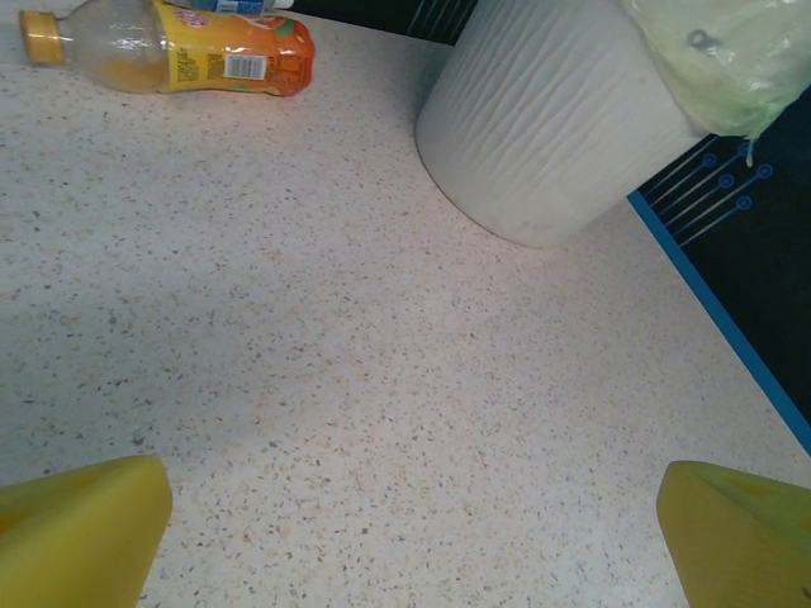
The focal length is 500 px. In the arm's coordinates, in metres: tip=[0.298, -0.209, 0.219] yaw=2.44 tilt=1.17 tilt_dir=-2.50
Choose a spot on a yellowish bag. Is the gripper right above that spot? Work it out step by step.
Yellowish bag: pixel (710, 63)
Where the gripper would land: (214, 593)
Offset right in the picture ≈ 0.200 m
Offset up in the picture ≈ 0.285 m
Picture right, in the arm's axes = (cos(yaw), sin(yaw)) = (cos(2.44), sin(2.44)) = (-0.764, 0.645)
Picture up, in the arm's axes = (-sin(yaw), cos(yaw)) = (-0.645, -0.764)
Move = offset right · picture right + offset up · picture up = 0.200 · (-0.764, 0.645) + 0.285 · (-0.645, -0.764) = (-0.337, -0.089) m
Target = tip + move = (0.298, -0.209) + (-0.337, -0.089) = (-0.039, -0.298) m
Length of the move = √((-0.337)² + (-0.089)²) = 0.349 m
Lined up (within 0.02 m)? 0.349 ≥ 0.02, so no
